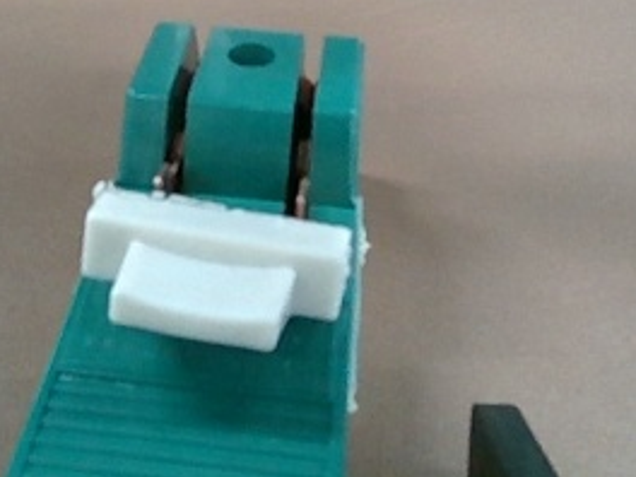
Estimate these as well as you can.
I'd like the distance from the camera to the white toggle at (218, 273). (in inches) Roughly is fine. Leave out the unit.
5
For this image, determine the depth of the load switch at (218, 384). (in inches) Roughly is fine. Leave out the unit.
5
